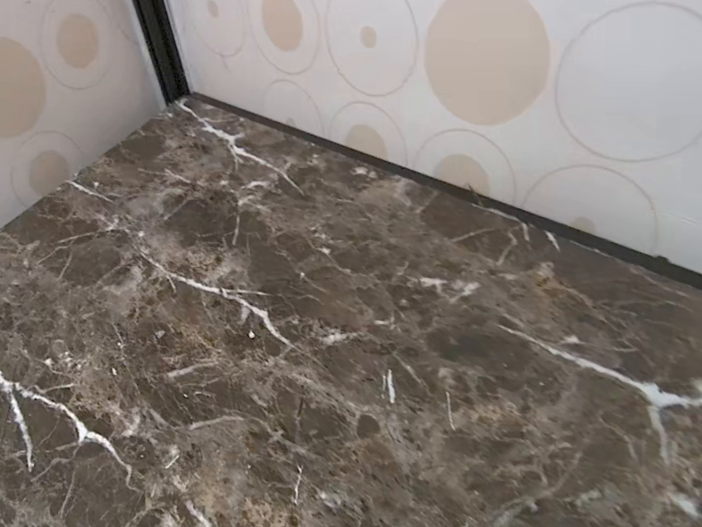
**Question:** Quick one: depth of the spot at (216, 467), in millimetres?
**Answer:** 354 mm.

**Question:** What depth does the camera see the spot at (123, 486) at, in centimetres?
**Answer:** 34.4 cm.

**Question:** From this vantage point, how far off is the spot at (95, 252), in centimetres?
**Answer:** 51.8 cm.

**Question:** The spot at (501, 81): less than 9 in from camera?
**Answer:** No.

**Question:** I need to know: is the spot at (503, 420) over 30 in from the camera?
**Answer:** No.

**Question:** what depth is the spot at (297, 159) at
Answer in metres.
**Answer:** 0.594 m.

